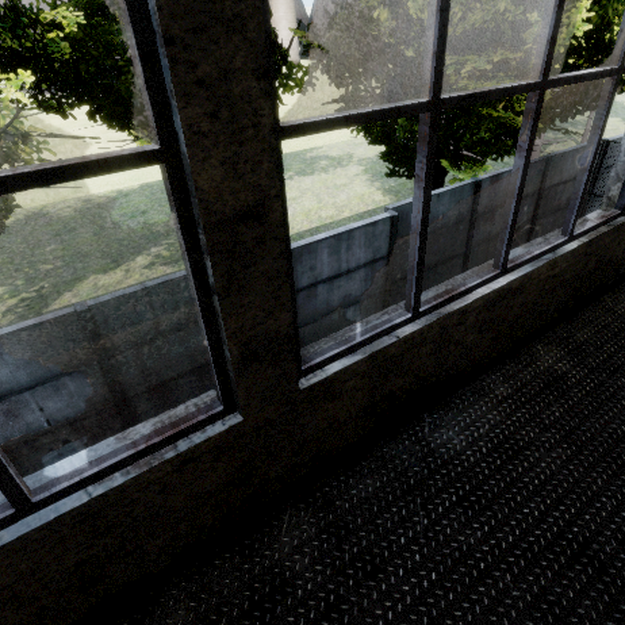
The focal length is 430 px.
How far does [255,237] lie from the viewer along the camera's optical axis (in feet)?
5.89

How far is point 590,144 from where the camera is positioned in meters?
3.20

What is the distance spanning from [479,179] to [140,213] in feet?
50.1

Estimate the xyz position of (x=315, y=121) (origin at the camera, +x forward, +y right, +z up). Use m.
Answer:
(1.79, 0.02, 0.79)

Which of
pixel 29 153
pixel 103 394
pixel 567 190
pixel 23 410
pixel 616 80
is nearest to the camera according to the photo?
pixel 616 80

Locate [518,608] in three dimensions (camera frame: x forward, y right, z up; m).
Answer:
(2.25, 1.09, -1.56)

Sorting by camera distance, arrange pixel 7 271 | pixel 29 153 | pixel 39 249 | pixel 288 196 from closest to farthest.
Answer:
pixel 29 153 → pixel 7 271 → pixel 39 249 → pixel 288 196

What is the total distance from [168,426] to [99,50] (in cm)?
1042

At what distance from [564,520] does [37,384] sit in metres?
6.74

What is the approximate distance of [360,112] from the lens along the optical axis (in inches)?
74.3

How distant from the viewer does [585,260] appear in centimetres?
384

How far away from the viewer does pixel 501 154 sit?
10886 mm

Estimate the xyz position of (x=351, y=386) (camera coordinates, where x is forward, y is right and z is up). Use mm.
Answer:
(2651, 242, -449)

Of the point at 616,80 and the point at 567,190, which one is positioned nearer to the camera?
the point at 616,80

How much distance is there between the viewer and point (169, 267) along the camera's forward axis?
1530 cm

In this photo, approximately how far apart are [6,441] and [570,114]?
1352 centimetres

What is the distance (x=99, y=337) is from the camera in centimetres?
659

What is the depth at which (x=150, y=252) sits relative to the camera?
16373 millimetres

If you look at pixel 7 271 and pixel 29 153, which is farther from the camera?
pixel 7 271

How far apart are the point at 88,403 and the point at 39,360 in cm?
111

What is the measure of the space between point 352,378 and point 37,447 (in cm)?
642

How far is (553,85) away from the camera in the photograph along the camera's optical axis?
101 inches

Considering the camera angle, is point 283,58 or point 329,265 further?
point 283,58
